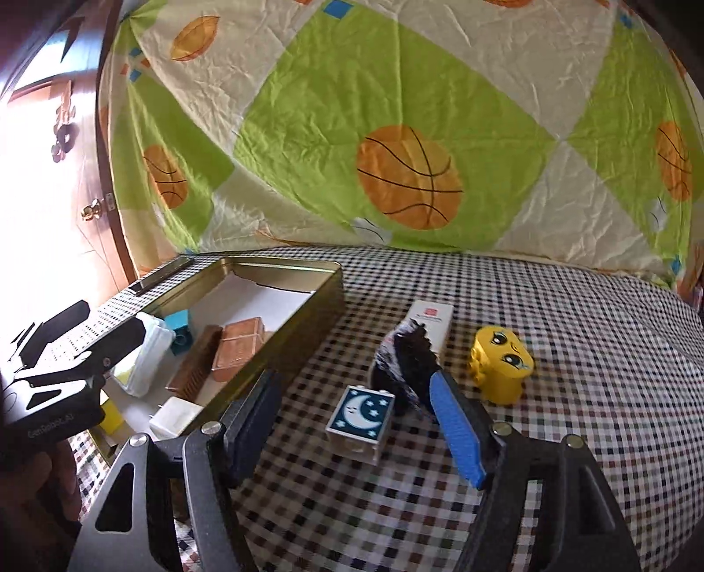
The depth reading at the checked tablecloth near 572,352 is 0.202 m.
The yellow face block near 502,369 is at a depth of 0.166 m.
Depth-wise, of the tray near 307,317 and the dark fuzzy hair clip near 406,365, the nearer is the dark fuzzy hair clip.
